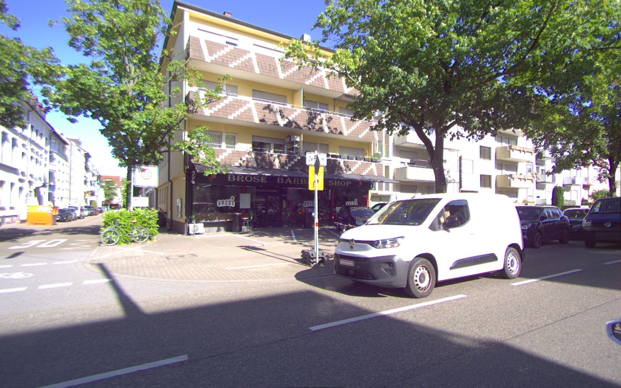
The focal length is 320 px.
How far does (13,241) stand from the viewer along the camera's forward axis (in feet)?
51.3

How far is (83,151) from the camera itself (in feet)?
256

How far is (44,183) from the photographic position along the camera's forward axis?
3836 cm

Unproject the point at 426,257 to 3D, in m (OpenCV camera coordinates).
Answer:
(1.95, 1.01, 5.47)

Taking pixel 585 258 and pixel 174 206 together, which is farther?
pixel 174 206

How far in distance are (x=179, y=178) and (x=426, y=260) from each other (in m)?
16.6

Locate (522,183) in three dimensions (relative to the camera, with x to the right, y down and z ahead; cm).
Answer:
(2189, -134, 3319)

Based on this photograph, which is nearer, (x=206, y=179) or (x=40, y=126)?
(x=206, y=179)

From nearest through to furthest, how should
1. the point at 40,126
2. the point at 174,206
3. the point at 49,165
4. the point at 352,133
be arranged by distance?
the point at 174,206 < the point at 352,133 < the point at 40,126 < the point at 49,165

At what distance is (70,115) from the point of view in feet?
51.6

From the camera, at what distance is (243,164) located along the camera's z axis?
1764cm

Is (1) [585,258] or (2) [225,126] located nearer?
(1) [585,258]

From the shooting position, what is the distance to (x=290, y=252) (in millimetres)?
10542

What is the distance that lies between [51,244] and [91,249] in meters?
3.37

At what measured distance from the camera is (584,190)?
146ft

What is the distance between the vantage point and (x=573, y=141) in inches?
640

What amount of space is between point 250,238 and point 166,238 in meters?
4.30

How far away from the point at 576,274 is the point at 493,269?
196 cm

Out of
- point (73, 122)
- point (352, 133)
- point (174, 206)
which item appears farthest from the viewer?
point (352, 133)

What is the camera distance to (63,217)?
36.1 meters

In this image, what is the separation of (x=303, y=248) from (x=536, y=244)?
30.4 ft

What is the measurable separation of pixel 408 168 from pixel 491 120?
47.5 feet

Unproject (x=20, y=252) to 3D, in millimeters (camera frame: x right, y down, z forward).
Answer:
(-10102, 1868, 11020)
